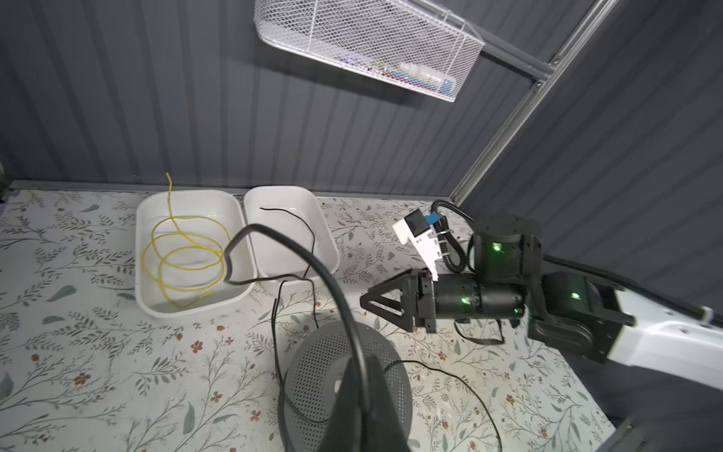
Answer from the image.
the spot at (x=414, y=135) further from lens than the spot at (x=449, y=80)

yes

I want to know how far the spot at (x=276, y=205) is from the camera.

About 24.4 inches.

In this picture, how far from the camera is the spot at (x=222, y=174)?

Estimated at 24.5 inches.

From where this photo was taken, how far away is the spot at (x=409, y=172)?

33.4 inches from the camera.

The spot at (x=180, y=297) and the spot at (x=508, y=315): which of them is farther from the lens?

My answer is the spot at (x=180, y=297).

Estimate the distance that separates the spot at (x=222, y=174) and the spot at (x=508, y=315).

Around 25.5 inches, point to point.

